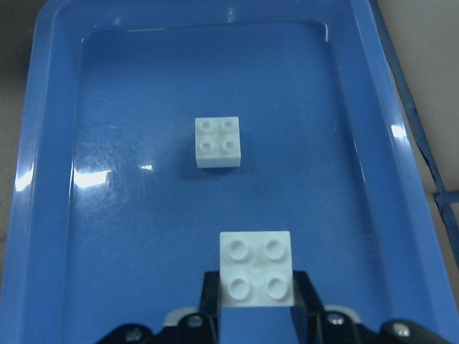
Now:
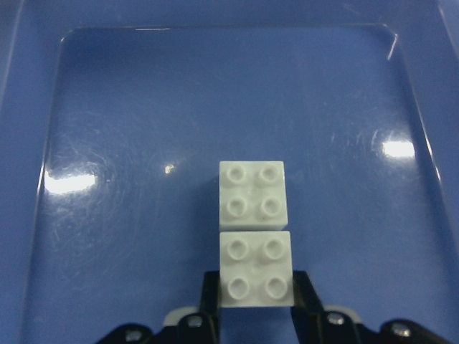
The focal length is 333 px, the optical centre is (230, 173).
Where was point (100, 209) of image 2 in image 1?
[115, 156]
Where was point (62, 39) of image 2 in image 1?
[82, 40]
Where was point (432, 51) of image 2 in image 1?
[349, 37]
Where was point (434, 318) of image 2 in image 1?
[343, 220]
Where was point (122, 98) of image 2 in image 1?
[127, 80]
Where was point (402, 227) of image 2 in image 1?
[325, 162]
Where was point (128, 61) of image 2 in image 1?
[130, 54]
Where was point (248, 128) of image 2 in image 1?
[217, 98]
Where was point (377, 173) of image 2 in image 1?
[309, 126]
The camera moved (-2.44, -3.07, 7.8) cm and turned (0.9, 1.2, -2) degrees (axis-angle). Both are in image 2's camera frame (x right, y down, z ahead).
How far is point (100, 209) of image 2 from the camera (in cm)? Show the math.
Same point in image 1: (115, 156)
Lens distortion: small
With the camera's turn undone = (115, 156) rotated by (-0.9, -1.2, 2) degrees = (108, 157)
Disparity in y = 157 - 209 = -52 px
Pixels from centre = 157 - 173 = -16 px
Depth = (focal length * move down - pixels from centre * move ahead) / disparity = (333 * (-3.07) - (-16) * 7.8) / (-52) = (-1022.31 - (-124.8)) / (-52) = -897.51 / (-52) = 17.3 cm
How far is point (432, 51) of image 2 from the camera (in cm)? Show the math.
Same point in image 1: (349, 37)
Lens distortion: small
With the camera's turn undone = (349, 37) rotated by (-0.9, -1.2, 2) degrees = (345, 48)
Disparity in x = 345 - 432 = -87 px
Pixels from centre = 345 - 230 = 115 px
Depth = (focal length * move right - pixels from centre * move ahead) / disparity = (333 * (-2.44) - 115 * 7.8) / (-87) = (-812.52 - 897) / (-87) = -1709.52 / (-87) = 19.6 cm
